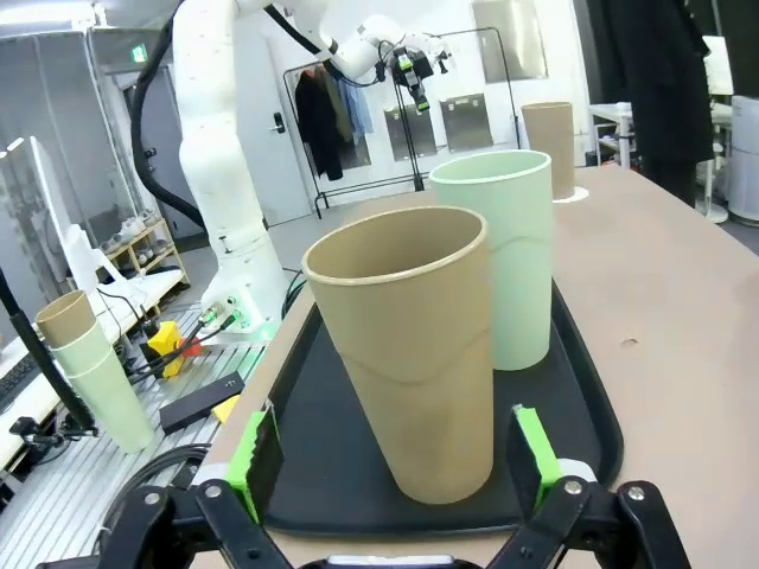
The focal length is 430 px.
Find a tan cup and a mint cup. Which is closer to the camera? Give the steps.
Tan cup: at (399, 279), depth ≈ 15.8 cm
Mint cup: at (504, 184), depth ≈ 24.9 cm
Compare the depths: 15.8 < 24.9
Answer: tan cup
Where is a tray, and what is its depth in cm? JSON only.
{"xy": [336, 488], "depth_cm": 26.2}
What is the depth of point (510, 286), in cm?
28.8
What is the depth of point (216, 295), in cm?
77.4
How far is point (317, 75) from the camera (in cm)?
350.0
